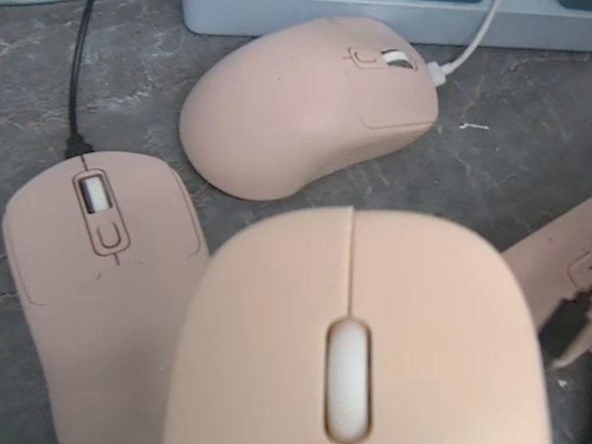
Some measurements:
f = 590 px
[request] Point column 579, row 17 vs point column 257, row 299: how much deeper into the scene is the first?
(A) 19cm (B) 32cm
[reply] (A)
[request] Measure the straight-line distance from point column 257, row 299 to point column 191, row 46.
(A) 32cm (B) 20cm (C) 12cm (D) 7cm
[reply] (B)
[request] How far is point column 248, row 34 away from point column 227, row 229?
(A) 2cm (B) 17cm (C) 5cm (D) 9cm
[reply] (D)
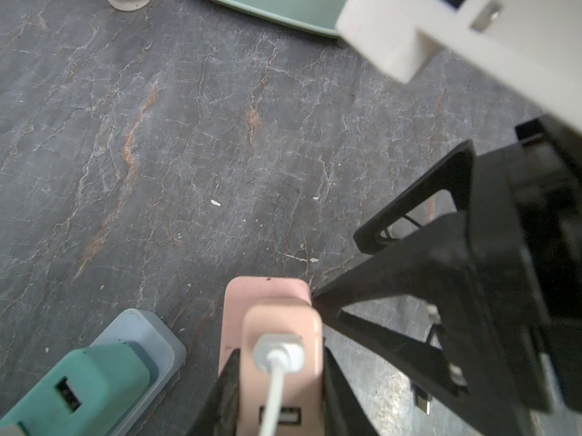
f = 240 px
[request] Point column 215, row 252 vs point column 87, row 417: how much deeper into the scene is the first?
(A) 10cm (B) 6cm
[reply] (A)
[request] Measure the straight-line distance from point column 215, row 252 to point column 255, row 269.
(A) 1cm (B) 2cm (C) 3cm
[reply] (C)
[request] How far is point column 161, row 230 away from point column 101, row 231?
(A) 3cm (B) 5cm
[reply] (B)
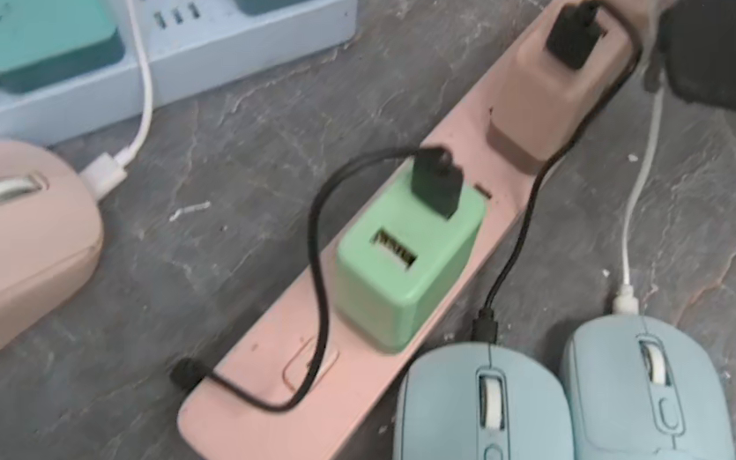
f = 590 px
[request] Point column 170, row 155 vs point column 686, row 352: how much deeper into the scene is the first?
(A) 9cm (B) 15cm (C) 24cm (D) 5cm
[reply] (D)
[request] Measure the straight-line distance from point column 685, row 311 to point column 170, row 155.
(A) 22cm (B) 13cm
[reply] (A)
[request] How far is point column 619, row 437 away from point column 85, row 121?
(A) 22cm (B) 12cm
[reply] (A)
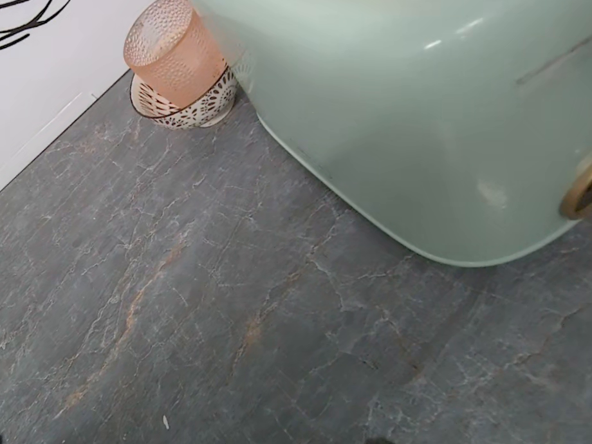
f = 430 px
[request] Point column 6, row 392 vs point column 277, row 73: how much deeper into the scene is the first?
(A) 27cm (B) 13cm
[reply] (B)
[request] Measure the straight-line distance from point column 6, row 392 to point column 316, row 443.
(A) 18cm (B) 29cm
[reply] (B)
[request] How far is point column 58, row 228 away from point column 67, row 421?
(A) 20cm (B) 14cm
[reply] (A)
